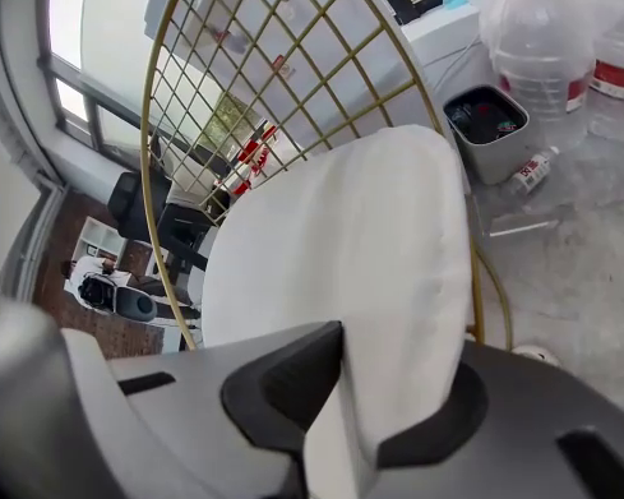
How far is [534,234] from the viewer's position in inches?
11.19

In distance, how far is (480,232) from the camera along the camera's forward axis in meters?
0.40

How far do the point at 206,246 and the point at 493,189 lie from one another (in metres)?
1.13

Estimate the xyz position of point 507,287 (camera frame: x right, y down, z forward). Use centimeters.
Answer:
(46.2, 10.9, 31.8)

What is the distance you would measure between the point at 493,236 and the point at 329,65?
0.55m

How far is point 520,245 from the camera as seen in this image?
1.018 ft

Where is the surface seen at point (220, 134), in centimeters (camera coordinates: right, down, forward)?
(-76.1, -87.3, 134.7)

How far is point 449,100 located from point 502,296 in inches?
23.14

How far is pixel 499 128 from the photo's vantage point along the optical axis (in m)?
0.29

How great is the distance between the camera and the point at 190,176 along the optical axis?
55.6cm

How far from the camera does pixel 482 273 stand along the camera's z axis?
0.37 m

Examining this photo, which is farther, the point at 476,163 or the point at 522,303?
the point at 476,163

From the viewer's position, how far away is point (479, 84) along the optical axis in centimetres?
32.5

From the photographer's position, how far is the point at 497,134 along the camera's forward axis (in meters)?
0.30

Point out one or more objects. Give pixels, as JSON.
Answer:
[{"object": "cushion", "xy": [334, 240]}]

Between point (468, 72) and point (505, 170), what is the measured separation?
0.35 metres
